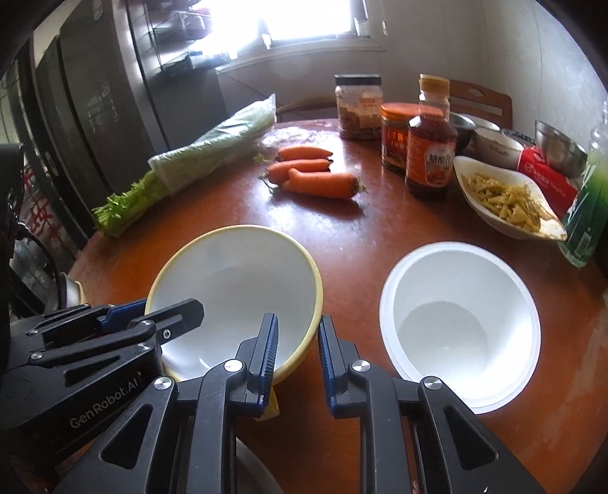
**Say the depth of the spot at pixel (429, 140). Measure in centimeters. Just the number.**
20

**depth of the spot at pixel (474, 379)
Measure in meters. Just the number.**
0.11

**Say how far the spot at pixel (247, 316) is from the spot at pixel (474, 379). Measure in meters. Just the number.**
0.17

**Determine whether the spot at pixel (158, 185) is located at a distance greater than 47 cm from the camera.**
no

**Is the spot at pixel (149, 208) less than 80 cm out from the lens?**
yes

